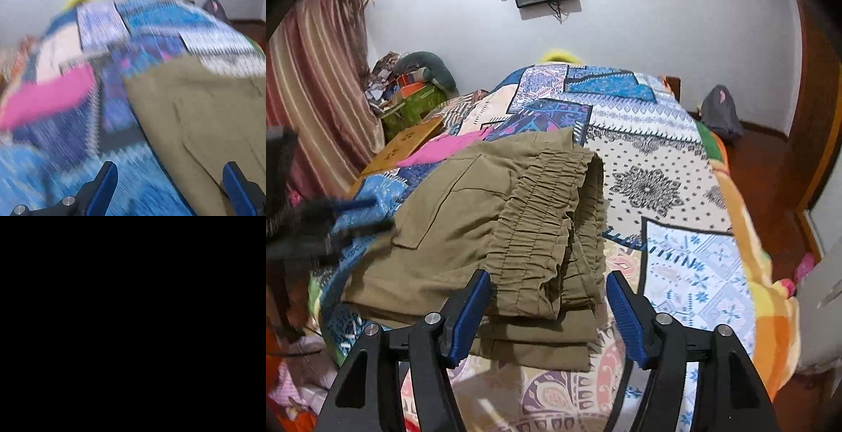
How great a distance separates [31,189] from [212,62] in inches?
17.44

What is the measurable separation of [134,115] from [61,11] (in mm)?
1498

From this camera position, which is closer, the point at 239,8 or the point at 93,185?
the point at 93,185

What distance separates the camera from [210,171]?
5.29 inches

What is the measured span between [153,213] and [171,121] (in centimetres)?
9.6

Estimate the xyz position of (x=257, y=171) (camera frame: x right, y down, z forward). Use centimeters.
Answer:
(10.6, 5.5, 12.5)

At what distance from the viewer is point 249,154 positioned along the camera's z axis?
0.14 metres

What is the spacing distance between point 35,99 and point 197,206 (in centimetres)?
38.6

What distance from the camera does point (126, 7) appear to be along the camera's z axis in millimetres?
705

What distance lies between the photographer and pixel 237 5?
1.61 metres

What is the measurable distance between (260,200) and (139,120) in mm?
170

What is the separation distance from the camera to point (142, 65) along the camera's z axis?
1.206 ft

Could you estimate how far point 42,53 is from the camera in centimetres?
58.2

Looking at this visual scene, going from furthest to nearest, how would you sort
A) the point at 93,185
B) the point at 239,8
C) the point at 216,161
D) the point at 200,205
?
the point at 239,8 → the point at 216,161 → the point at 200,205 → the point at 93,185

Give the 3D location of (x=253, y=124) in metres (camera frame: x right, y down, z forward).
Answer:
(0.128, 0.017, 0.165)

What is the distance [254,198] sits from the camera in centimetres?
6.4

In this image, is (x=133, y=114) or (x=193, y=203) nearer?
(x=193, y=203)

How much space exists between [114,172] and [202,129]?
0.10 meters

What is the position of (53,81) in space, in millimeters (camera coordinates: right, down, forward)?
(-205, -67, 432)

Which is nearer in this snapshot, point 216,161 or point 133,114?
point 216,161

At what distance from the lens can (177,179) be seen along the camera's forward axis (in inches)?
5.65

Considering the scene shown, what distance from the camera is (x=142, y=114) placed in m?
0.22

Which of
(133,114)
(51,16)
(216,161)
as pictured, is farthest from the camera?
(51,16)
